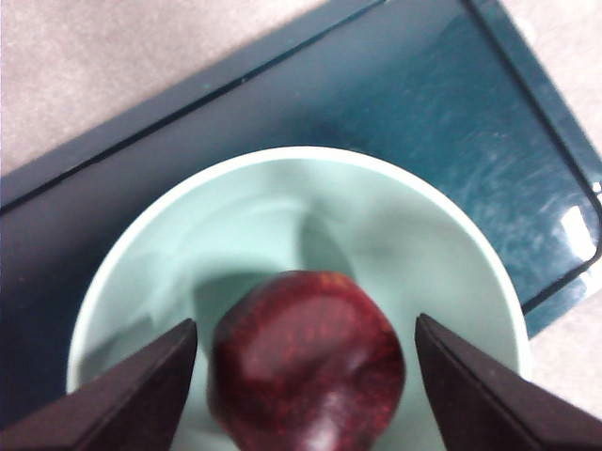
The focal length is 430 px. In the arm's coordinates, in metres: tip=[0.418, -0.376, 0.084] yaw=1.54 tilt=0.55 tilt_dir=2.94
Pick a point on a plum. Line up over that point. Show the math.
Plum: pixel (309, 371)
Where the gripper would land: (311, 328)
Error right in the image ≈ -0.002 m
Error up in the image ≈ -0.009 m
Image right, in the arm's axes = (cos(yaw), sin(yaw)) = (cos(1.54), sin(1.54)) = (0.031, 1.000)
Image up, in the arm's axes = (-sin(yaw), cos(yaw)) = (-1.000, 0.031)
Move = error right × image right + error up × image up = -0.002 × (0.031, 1.000) + (-0.009) × (-1.000, 0.031) = (0.009, -0.002) m
Target = tip + move = (0.418, -0.376) + (0.009, -0.002) = (0.427, -0.378) m
Length of the move = √(0.009² + (-0.002)²) = 0.009 m
Lined up to begin with (within 0.02 m)? 0.009 < 0.02, so yes
